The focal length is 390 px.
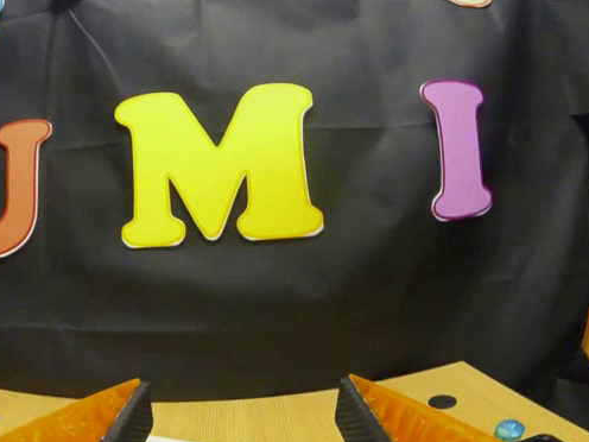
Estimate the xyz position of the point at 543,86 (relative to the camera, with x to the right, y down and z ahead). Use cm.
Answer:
(53.9, -31.9, 62.5)

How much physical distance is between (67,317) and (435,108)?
2.365ft

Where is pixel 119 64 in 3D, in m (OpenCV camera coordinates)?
(-0.273, -0.286, 0.505)

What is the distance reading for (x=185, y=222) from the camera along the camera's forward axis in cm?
52.5

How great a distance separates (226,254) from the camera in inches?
21.03

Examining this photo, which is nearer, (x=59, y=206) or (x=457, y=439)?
(x=457, y=439)

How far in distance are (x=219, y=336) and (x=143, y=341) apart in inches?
4.72

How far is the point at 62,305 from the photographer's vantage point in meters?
0.494

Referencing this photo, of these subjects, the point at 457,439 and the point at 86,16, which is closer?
the point at 457,439

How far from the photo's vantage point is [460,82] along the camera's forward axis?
0.594 meters

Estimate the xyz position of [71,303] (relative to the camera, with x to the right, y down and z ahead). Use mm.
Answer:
(-342, 147, 497)

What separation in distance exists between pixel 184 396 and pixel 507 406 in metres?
0.488

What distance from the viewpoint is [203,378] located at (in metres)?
0.539

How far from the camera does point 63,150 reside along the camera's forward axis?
1.634 ft

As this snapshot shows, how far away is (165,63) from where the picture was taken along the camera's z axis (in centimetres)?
52.0

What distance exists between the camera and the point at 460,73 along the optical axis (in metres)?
0.593

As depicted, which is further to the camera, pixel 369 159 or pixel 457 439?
pixel 369 159

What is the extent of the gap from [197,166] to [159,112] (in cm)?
11.5

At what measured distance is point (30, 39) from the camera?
479mm

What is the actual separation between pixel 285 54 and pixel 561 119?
1.945ft

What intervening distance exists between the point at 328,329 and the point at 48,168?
0.531 m
